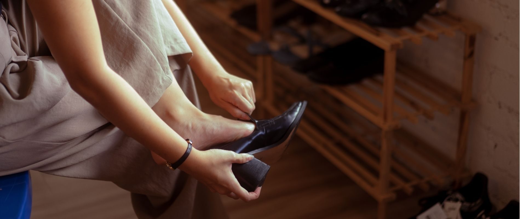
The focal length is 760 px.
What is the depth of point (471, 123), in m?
1.91
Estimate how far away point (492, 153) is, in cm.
185.9
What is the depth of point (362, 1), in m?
1.83
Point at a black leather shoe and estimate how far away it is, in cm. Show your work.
Pixel: (264, 146)
Opposite edges: (237, 179), (303, 101)
Span in the image = √((303 − 237)² + (179 − 101)²) = 102 px
Actual span ≈ 19.3 cm
Distance = focal length × actual span ÷ span in the image = 760 × 19.3 ÷ 102 = 143.8 cm
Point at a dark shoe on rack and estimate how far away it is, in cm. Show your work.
Pixel: (344, 58)
Opposite edges: (291, 67), (384, 52)
Span in the image = √((384 − 291)² + (67 − 52)²) = 94 px
Actual span ≈ 25.6 cm
Distance = focal length × actual span ÷ span in the image = 760 × 25.6 ÷ 94 = 207.0 cm
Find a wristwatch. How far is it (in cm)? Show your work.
Pixel: (181, 158)
Opposite edges: (171, 168), (192, 142)
Span in the image = √((192 − 171)² + (168 − 142)²) = 33 px
Actual span ≈ 5.7 cm
Distance = focal length × actual span ÷ span in the image = 760 × 5.7 ÷ 33 = 131.3 cm
